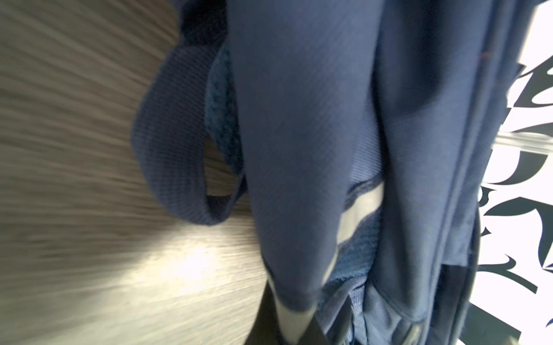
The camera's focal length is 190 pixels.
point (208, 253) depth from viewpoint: 10 centimetres
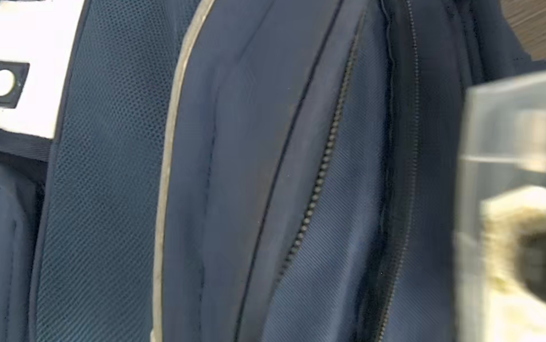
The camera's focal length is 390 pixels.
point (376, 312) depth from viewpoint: 16 centimetres
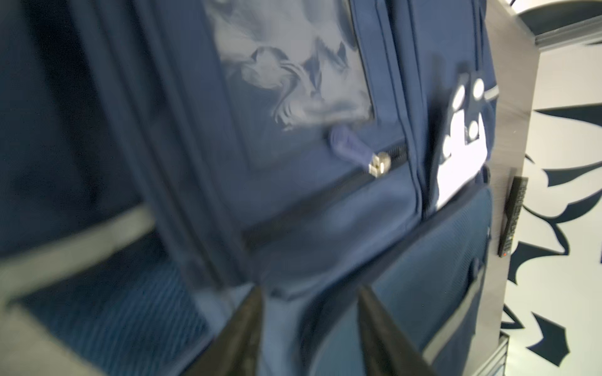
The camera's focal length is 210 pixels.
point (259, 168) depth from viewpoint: 10 centimetres
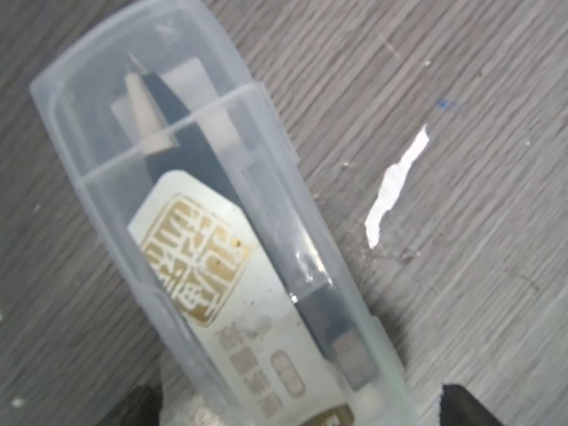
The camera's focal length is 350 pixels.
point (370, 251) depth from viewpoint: 10 centimetres
